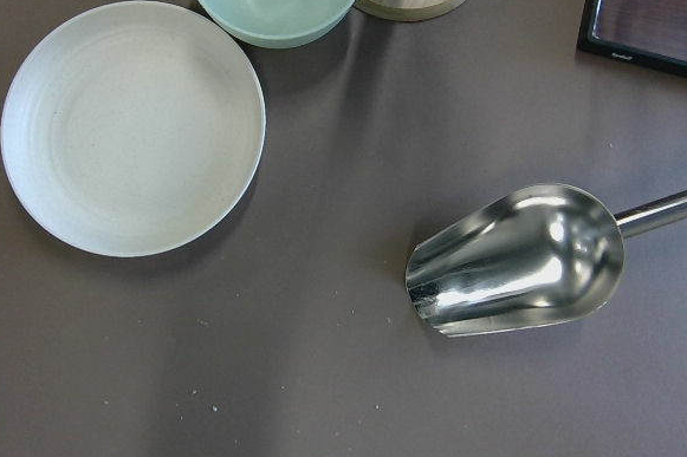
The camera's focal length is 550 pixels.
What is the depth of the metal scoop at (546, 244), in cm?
38.8
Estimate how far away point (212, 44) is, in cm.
43.8
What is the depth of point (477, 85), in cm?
44.5
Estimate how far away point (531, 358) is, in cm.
40.7
